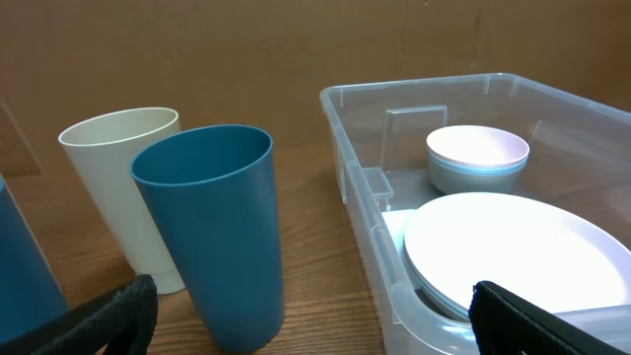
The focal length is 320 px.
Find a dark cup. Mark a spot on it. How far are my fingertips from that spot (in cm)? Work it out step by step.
Where the fingertips would meet: pixel (313, 292), depth ≈ 9.5 cm
Dark cup: pixel (233, 254), depth ≈ 20.0 cm
Forward = object depth − fingertip depth = 20.0 − 9.5 = 10.5 cm
Right of the fingertips ≈ -5.2 cm
Down from the fingertips ≈ 1.4 cm
Total distance = √(forward² + right² + down²) = √(10.5² + (-5.2)² + 1.4²) = 11.8 cm
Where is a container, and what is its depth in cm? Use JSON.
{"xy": [385, 114], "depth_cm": 45.7}
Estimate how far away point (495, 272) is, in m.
0.285
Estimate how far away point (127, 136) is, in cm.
30.1
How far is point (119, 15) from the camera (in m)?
0.489
